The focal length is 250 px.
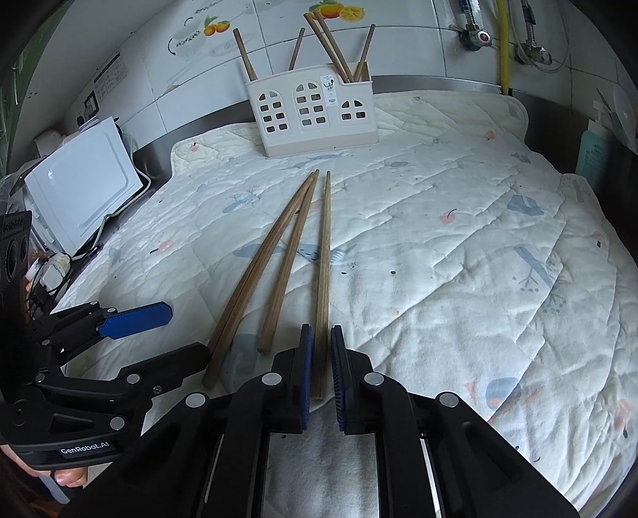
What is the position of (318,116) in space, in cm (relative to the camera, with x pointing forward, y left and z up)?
(32.0, 0.0, 23.4)

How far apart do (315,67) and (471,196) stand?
274 millimetres

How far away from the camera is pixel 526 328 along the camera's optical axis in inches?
3.92

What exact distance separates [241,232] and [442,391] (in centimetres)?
20.8

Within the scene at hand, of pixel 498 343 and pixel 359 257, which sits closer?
pixel 498 343

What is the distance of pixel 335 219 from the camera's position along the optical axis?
20.8 centimetres

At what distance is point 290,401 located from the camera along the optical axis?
2.82 inches

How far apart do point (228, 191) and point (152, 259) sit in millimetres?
142

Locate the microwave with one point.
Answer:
[84, 183]

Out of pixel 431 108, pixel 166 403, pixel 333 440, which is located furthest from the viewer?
pixel 431 108

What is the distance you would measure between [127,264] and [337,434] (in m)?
0.30

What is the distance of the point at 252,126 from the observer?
0.41m

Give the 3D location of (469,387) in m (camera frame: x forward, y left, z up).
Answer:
(0.090, -0.071, -0.055)

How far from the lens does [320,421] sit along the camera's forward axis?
96 mm

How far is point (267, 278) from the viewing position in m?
0.17

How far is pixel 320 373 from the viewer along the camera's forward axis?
0.11 meters

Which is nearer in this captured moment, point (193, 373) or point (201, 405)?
point (201, 405)

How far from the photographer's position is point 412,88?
324 millimetres
